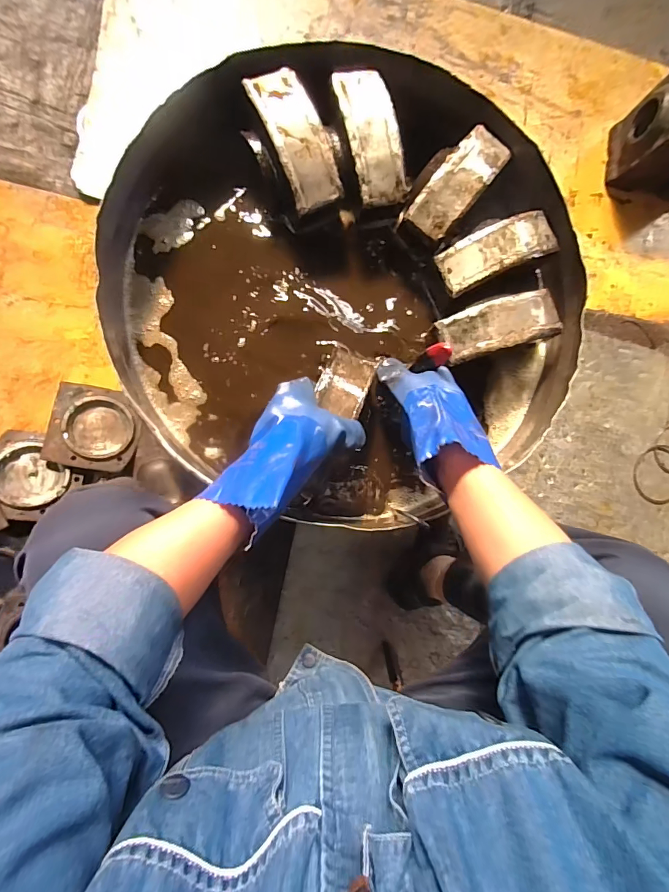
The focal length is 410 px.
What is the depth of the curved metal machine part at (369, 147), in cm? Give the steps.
Endpoints: (356, 70), (391, 205)
Actual size ≈ 17.7 cm
Apparent size = √((391 - 356)² + (205 - 70)²) = 139 px
Distance = focal length × actual size / apparent size = 410 × 17.7 / 139 = 52.2 cm
